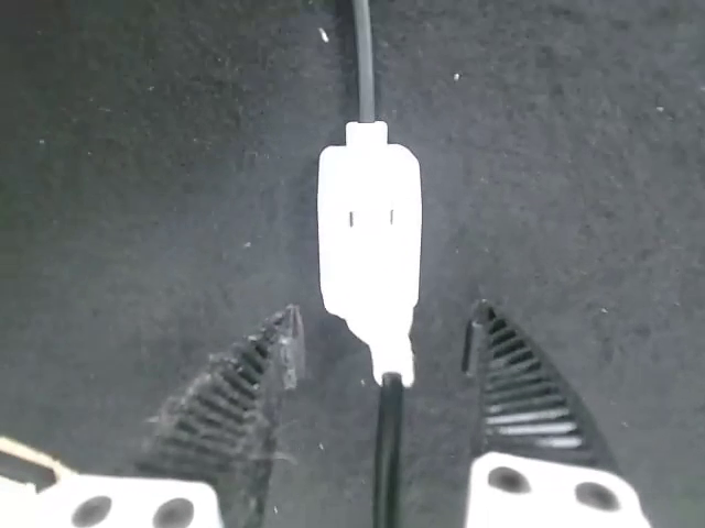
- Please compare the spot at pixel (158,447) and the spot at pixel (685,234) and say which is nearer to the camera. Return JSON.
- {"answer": "spot at pixel (158,447)"}
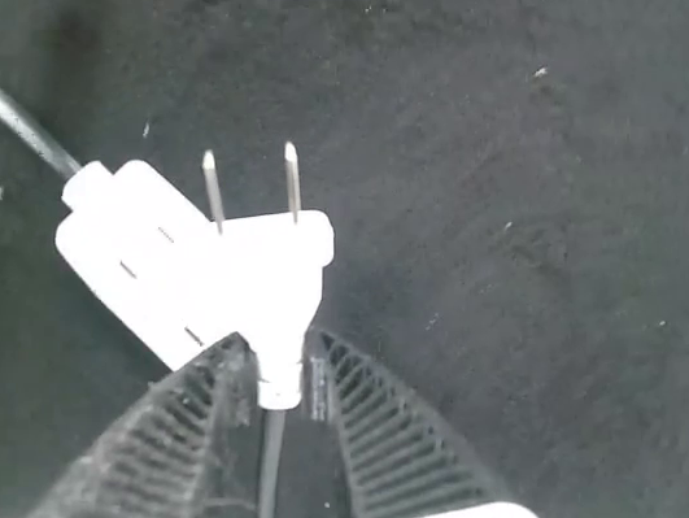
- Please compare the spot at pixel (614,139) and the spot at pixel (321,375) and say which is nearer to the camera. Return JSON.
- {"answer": "spot at pixel (321,375)"}
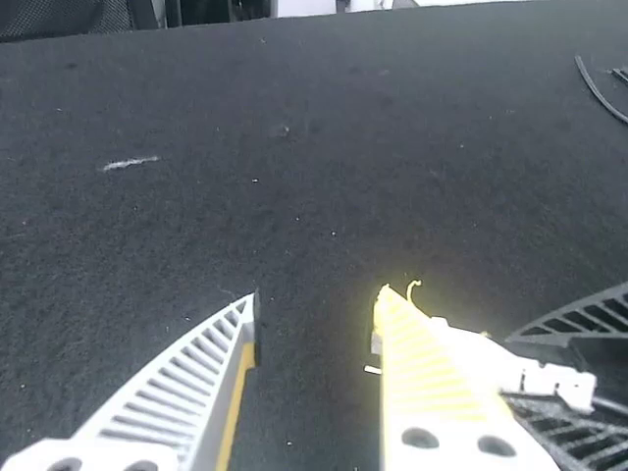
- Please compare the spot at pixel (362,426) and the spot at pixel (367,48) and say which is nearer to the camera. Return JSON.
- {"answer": "spot at pixel (362,426)"}
